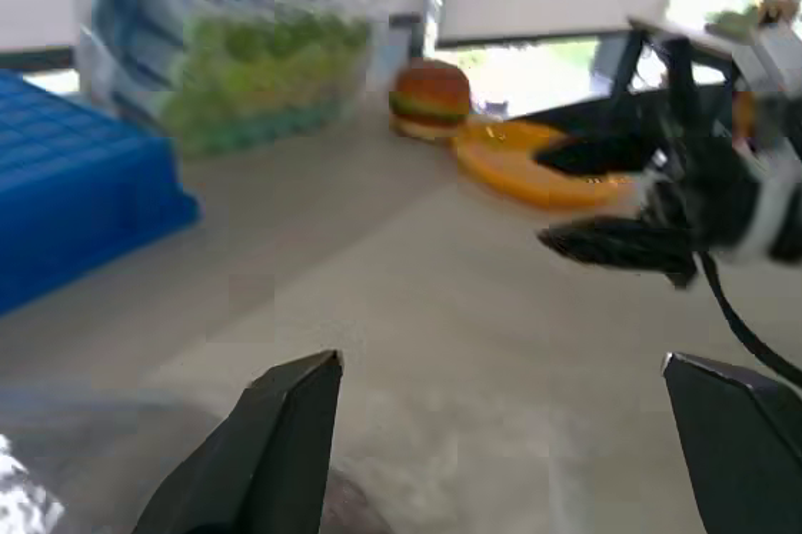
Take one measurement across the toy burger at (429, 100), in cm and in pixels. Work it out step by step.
Real size ≈ 8.8 cm
Edges: (390, 100), (471, 100)
Size in the image = 471 − 390 = 81 px
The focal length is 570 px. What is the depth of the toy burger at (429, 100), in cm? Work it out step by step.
Distance = focal length × real size / size in the image = 570 × 8.8 / 81 = 61.9 cm
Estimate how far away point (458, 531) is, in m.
0.238
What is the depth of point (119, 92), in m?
0.447
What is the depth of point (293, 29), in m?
0.488
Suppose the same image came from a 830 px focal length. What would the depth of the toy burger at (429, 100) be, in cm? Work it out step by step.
Distance = focal length × real size / size in the image = 830 × 8.8 / 81 = 90.2 cm
